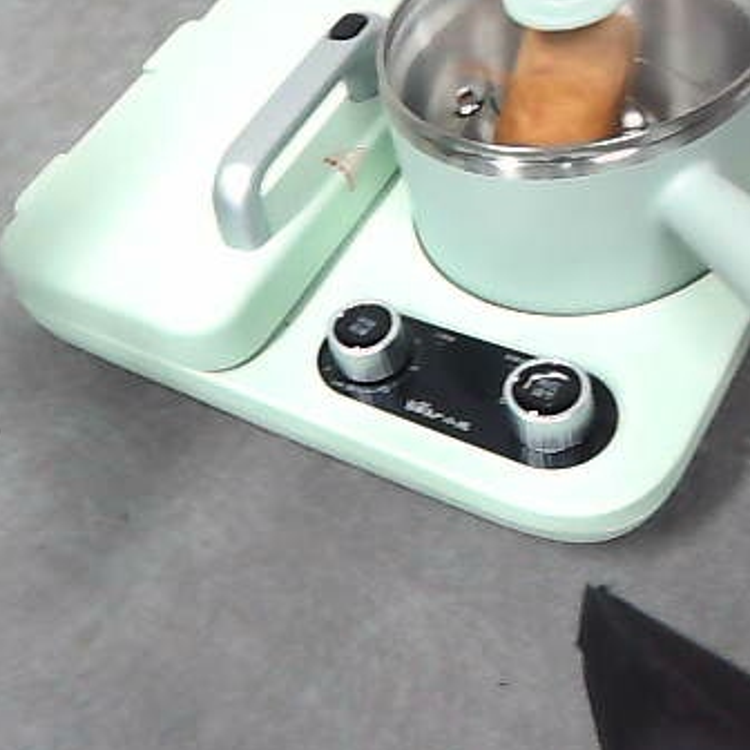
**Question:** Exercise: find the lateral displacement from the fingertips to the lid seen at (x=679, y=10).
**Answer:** Right 0.178 m

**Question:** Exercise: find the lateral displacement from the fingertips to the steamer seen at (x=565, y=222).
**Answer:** Right 0.121 m

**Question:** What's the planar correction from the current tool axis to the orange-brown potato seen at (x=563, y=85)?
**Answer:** Right 0.124 m and up 0.038 m

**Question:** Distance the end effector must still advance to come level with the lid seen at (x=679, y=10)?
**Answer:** 0.343 m

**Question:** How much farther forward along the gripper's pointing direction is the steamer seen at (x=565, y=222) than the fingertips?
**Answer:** 0.280 m

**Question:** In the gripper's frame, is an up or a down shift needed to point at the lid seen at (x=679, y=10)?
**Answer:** Up

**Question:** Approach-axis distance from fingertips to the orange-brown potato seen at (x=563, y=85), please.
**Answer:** 0.311 m

